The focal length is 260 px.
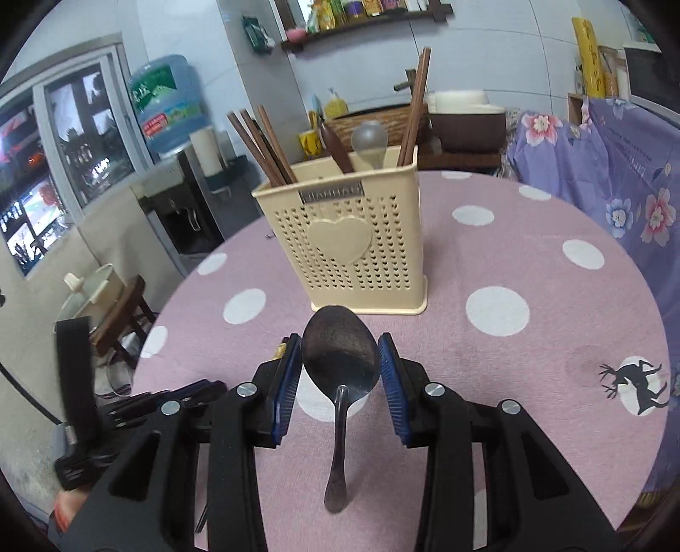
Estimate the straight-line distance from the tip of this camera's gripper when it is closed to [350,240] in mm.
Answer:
112

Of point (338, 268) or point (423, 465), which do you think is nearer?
point (423, 465)

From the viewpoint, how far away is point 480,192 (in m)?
0.43

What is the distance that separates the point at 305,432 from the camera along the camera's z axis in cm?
19.2

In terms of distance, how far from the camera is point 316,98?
3.402ft

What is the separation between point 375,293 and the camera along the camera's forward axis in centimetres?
26.1

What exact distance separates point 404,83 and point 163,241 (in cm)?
121.6

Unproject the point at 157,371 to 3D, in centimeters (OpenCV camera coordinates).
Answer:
(-25.9, 13.8, 28.6)

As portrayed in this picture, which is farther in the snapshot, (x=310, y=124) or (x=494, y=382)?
(x=310, y=124)

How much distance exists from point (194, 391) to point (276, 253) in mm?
294

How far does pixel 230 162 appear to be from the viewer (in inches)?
32.47

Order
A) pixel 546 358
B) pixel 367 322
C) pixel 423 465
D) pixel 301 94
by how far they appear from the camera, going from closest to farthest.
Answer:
pixel 423 465 < pixel 546 358 < pixel 367 322 < pixel 301 94

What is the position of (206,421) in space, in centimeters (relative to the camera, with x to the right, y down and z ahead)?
(-4.2, 4.6, 6.4)

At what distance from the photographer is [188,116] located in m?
0.71

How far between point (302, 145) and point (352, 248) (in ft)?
3.34

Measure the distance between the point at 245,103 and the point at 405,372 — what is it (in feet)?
3.37

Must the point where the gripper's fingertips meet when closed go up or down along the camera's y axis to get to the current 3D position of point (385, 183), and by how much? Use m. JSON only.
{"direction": "up", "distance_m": 0.101}

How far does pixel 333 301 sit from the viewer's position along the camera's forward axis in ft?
0.94

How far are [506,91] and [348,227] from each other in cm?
115.6

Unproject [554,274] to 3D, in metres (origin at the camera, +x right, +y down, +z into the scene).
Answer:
(0.259, 0.000, 0.238)

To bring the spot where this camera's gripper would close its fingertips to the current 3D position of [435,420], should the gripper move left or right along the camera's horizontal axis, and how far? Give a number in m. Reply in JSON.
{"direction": "right", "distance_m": 0.027}

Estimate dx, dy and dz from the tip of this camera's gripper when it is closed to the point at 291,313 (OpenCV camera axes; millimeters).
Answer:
(-61, 11, 187)

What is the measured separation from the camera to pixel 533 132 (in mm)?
507

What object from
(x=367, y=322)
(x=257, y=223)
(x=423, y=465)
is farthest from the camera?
(x=257, y=223)

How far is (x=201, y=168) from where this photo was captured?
0.77 metres

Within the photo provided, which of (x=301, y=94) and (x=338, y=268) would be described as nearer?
(x=338, y=268)

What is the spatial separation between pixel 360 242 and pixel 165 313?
1.296 ft
